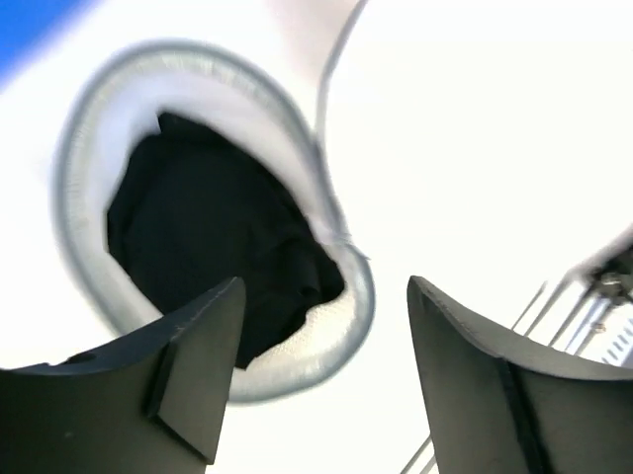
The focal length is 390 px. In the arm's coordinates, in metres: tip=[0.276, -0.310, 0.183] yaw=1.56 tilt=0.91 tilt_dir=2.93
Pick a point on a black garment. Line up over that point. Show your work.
Black garment: at (199, 214)
Spot straight below the gripper: (276, 264)
Error right in the image ≈ -0.058 m
Error up in the image ≈ 0.038 m
Image right, in the arm's axes = (cos(yaw), sin(yaw)) = (cos(1.56), sin(1.56)) = (0.011, 1.000)
Image up, in the arm's axes = (-sin(yaw), cos(yaw)) = (-1.000, 0.011)
Move = error right · image right + error up · image up = -0.058 · (0.011, 1.000) + 0.038 · (-1.000, 0.011) = (-0.039, -0.058) m
Target = tip + move = (0.276, -0.310) + (-0.039, -0.058) = (0.237, -0.368) m
Distance to move = √((-0.039)² + (-0.058)²) = 0.070 m
Lined up before moving (within 0.02 m)? 0.070 ≥ 0.02, so no
